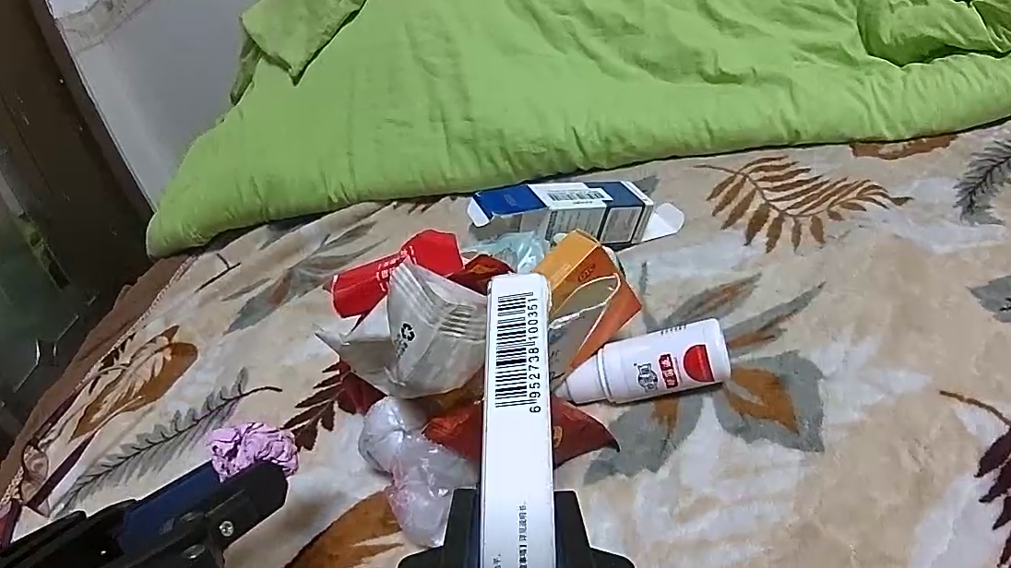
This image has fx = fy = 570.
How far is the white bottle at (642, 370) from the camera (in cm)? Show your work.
Physical size ≈ 2.8 cm
Edges: (635, 338), (648, 397)
Apparent size = sqrt((648 - 635)^2 + (397 - 338)^2) = 60 px
Distance = focal length * physical size / apparent size = 570 * 2.8 / 60 = 26.6 cm
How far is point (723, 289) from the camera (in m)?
0.309
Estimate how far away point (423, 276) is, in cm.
19.8
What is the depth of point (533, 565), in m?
0.099
